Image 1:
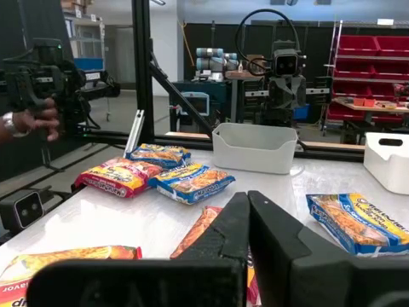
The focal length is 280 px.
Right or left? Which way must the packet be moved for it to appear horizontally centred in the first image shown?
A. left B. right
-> A
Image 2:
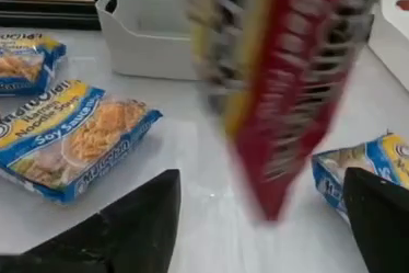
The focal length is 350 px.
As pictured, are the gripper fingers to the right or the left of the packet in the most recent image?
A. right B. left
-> A
